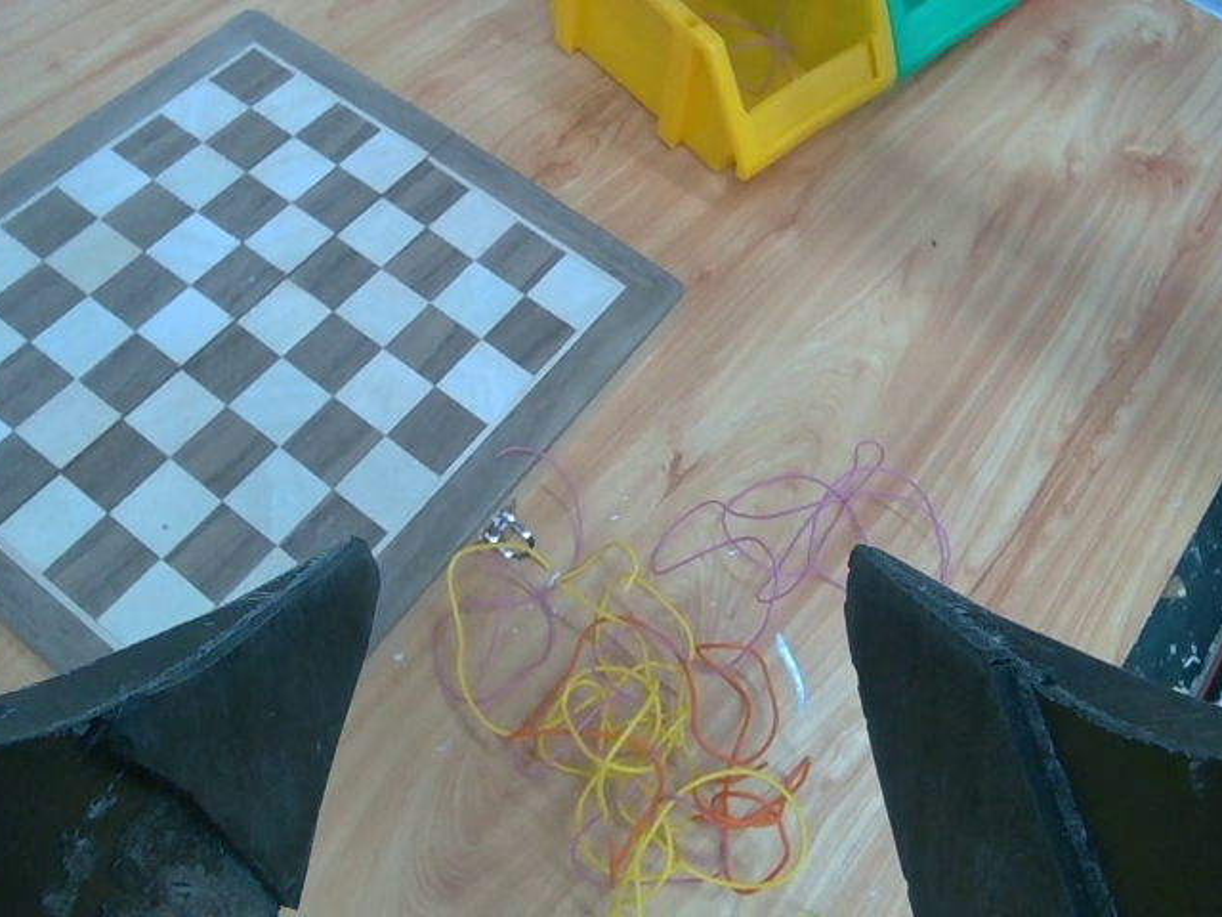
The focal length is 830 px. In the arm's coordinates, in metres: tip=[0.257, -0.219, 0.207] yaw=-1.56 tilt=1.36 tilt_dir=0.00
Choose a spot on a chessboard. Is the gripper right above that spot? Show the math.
Chessboard: pixel (197, 363)
Going straight down, the gripper lands at: (584, 734)
Gap right in the picture ~ -0.169 m
Gap up in the picture ~ 0.143 m
Picture right, in the arm's axes = (cos(yaw), sin(yaw)) = (cos(-1.56), sin(-1.56)) = (0.011, -1.000)
Picture up, in the arm's axes = (-sin(yaw), cos(yaw)) = (1.000, 0.011)
Move = gap right * picture right + gap up * picture up = -0.169 * (0.011, -1.000) + 0.143 * (1.000, 0.011) = (0.141, 0.171) m
Target = tip + move = (0.257, -0.219) + (0.141, 0.171) = (0.398, -0.048) m
Distance to move = sqrt(0.141**2 + 0.171**2) = 0.222 m
Lined up (within 0.02 m)? 0.222 >= 0.02, so no
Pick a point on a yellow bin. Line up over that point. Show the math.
Yellow bin: pixel (686, 52)
Going straight down, the gripper lands at: (584, 734)
Gap right in the picture ~ 0.040 m
Gap up in the picture ~ 0.304 m
Picture right, in the arm's axes = (cos(yaw), sin(yaw)) = (cos(-1.56), sin(-1.56)) = (0.011, -1.000)
Picture up, in the arm's axes = (-sin(yaw), cos(yaw)) = (1.000, 0.011)
Move = gap right * picture right + gap up * picture up = 0.040 * (0.011, -1.000) + 0.304 * (1.000, 0.011) = (0.304, -0.037) m
Target = tip + move = (0.257, -0.219) + (0.304, -0.037) = (0.561, -0.256) m
Distance to move = sqrt(0.304**2 + (-0.037)**2) = 0.306 m
Lined up already (within 0.02 m)? 0.306 >= 0.02, so no
